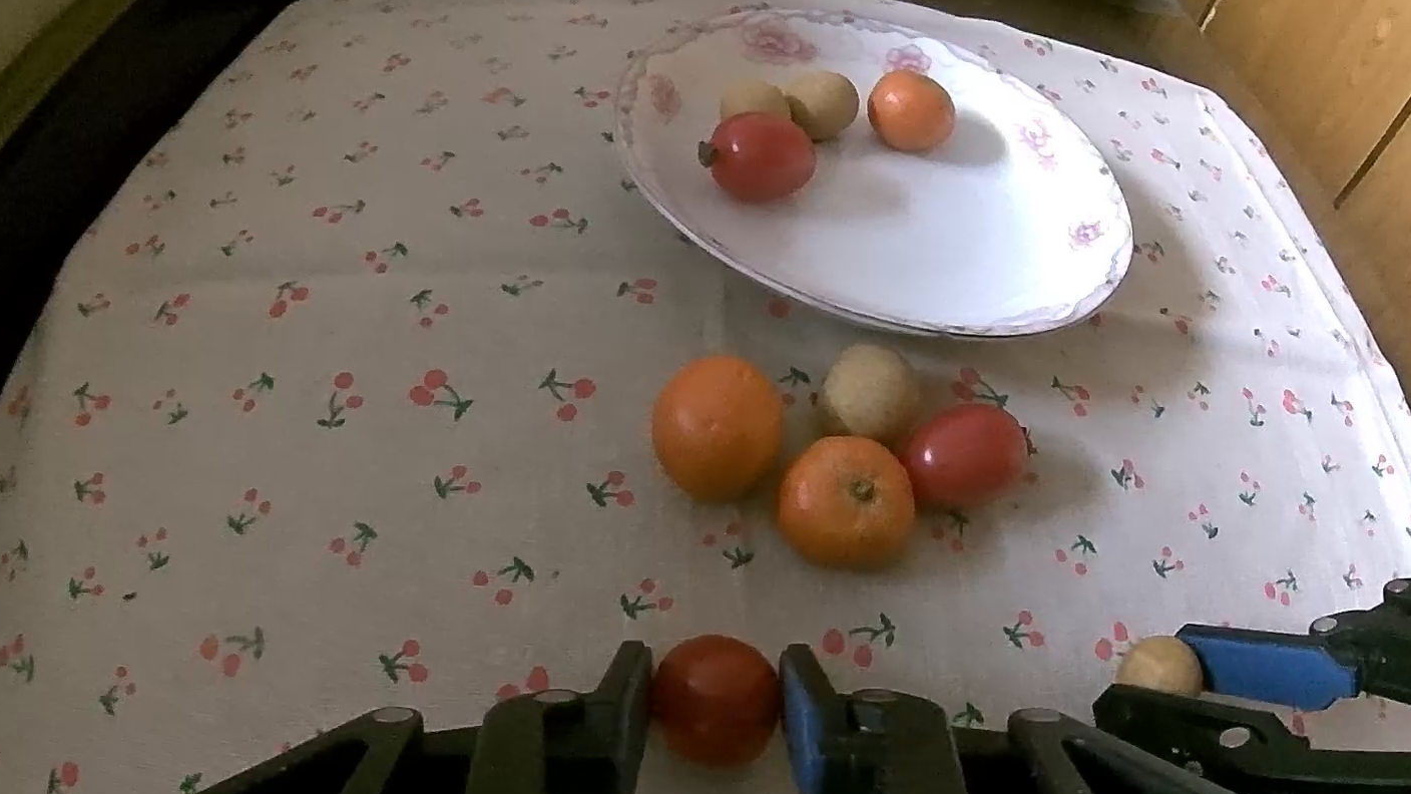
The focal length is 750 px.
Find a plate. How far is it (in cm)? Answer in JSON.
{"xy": [1003, 232], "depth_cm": 25.4}
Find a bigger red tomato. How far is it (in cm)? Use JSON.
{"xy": [714, 698], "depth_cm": 13.9}
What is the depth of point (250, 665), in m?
0.158
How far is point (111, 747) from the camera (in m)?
0.138
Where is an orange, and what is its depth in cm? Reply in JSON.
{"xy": [720, 413], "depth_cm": 17.7}
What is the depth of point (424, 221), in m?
0.231
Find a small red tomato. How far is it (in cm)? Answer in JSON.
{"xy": [759, 154], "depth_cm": 22.5}
